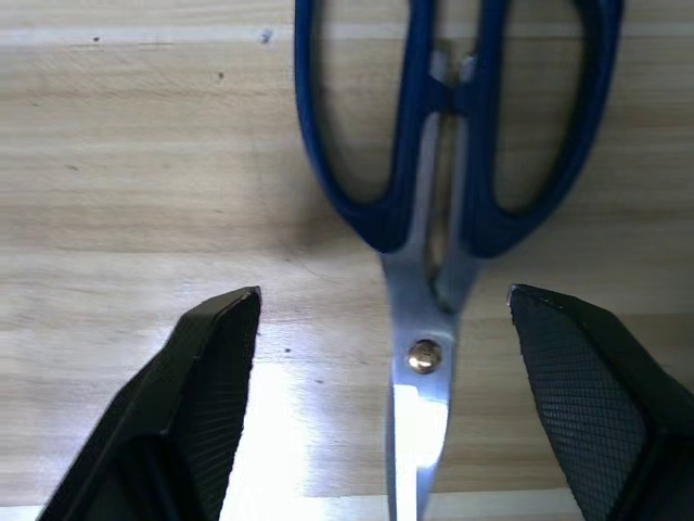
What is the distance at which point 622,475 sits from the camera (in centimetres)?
6.3

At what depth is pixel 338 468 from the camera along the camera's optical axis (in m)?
0.14

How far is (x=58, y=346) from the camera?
0.14 meters

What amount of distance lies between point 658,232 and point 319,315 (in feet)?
0.34

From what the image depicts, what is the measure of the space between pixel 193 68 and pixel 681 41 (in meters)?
0.14

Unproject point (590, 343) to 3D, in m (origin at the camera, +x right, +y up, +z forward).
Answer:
(0.041, -0.013, 0.071)

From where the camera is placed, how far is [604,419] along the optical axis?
6.7 centimetres

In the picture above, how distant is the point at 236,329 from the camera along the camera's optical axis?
0.09 meters

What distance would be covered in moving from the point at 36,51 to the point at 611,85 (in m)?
0.16

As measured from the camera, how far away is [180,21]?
0.12 metres

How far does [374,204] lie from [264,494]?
103 mm

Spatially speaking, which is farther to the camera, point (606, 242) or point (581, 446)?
point (606, 242)

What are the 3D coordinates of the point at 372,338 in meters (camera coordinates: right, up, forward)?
(0.008, -0.023, 0.133)

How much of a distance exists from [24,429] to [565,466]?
160mm

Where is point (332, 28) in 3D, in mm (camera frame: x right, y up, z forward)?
(-4, 66, 118)

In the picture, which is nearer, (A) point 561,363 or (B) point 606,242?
(A) point 561,363

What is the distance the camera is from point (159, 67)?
12.2cm

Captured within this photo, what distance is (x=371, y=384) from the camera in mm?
136

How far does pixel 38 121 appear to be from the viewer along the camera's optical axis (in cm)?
12.4

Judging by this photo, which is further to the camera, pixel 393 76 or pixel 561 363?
pixel 393 76

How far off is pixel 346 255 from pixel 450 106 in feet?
0.17
